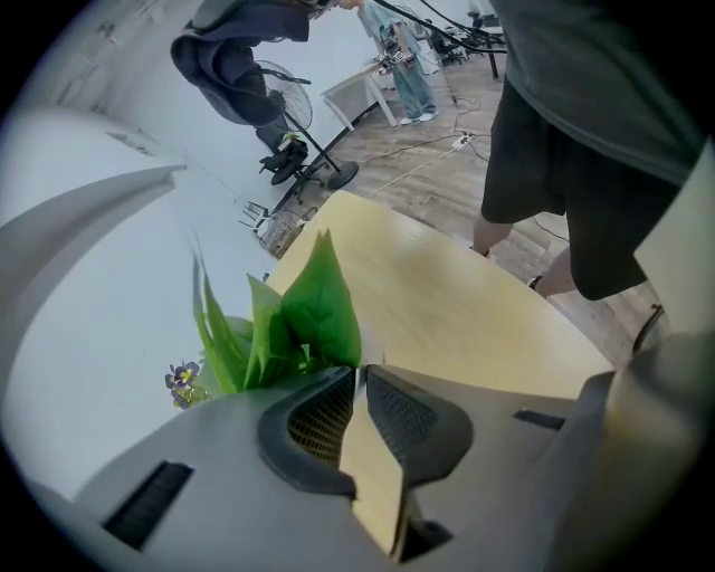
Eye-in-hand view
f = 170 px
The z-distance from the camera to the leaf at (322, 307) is 10.5 centimetres.
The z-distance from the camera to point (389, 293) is 20.5 centimetres.
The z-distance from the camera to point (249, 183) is 181.9 centimetres.
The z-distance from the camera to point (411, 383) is 7.5 centimetres.
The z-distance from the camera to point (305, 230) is 34.9 centimetres.
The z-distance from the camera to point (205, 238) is 88.5 centimetres.
